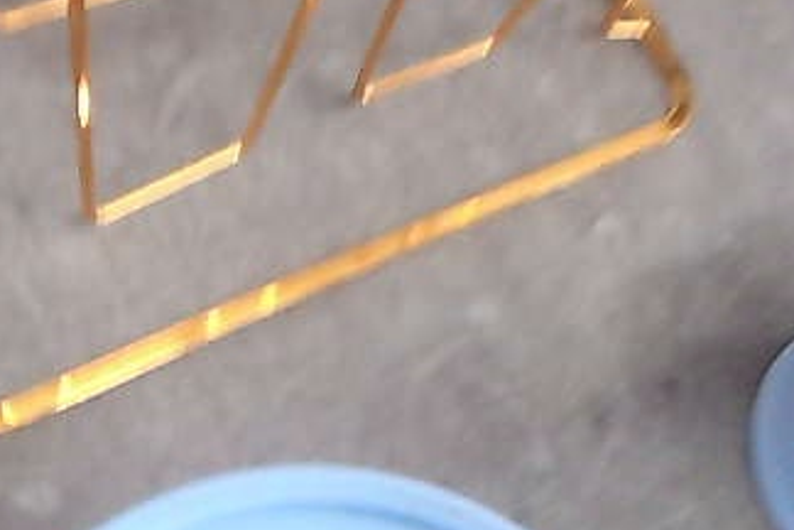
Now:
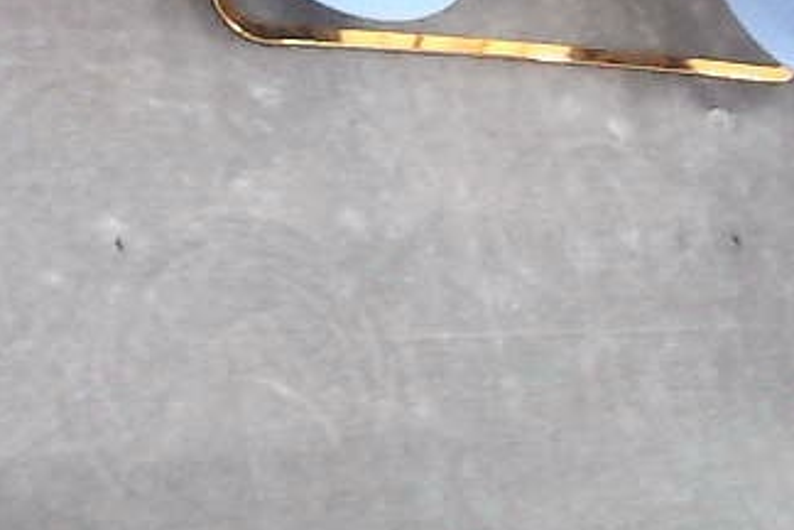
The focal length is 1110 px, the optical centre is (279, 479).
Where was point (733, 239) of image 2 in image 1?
[666, 387]
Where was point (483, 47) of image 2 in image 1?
[286, 295]
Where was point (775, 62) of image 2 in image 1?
[662, 111]
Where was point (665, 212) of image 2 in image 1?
[571, 395]
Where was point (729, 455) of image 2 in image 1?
out of view
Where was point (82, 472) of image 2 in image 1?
out of view
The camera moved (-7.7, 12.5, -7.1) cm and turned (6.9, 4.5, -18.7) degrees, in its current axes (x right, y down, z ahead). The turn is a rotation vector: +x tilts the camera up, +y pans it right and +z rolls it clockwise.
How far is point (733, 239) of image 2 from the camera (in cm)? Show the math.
In image 1: (666, 387)
Lens distortion: small
Corrected for the turn = (666, 387) rotated by (-6.9, -4.5, 18.7) degrees = (561, 632)
Shift in y = 632 - 239 = 393 px
Pixels from centre = 632 - 479 = 153 px
Depth = (focal length * move down - pixels from centre * move ahead) / shift = (1110 * 12.5 - 153 * (-7.1)) / 393 = (13875 - (-1086.3)) / 393 = 14961.3 / 393 = 38.1 cm
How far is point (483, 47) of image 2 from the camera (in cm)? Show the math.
In image 1: (286, 295)
Lens distortion: small
Corrected for the turn = (286, 295) rotated by (-6.9, -4.5, 18.7) degrees = (237, 426)
Shift in y = 426 - 47 = 379 px
Pixels from centre = 426 - 479 = -53 px
Depth = (focal length * move down - pixels from centre * move ahead) / shift = (1110 * 12.5 - (-53) * (-7.1)) / 379 = (13875 - 376.3) / 379 = 13498.7 / 379 = 35.6 cm
